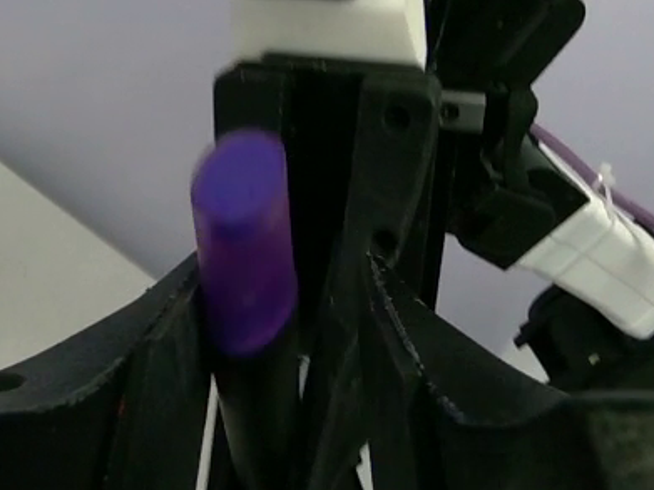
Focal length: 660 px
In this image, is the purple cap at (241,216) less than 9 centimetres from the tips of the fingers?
Yes.
